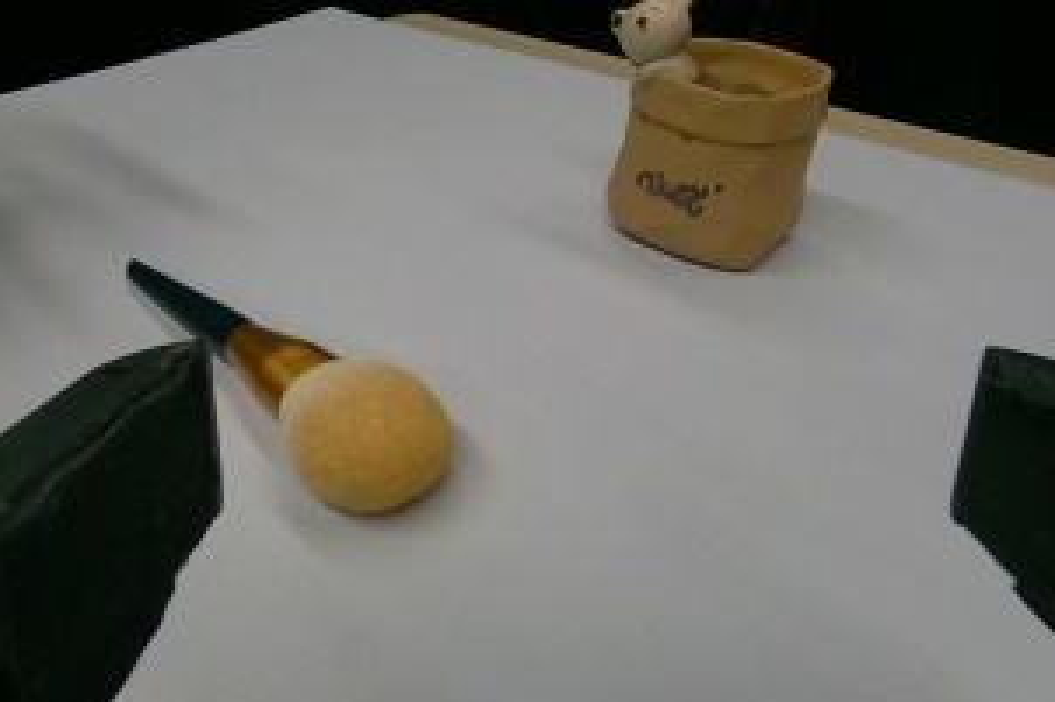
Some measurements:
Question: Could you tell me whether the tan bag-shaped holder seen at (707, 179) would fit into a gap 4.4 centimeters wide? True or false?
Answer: false

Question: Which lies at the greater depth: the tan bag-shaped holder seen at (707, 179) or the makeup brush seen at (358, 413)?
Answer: Of the tan bag-shaped holder seen at (707, 179) and the makeup brush seen at (358, 413), the one farther from the camera is the tan bag-shaped holder.

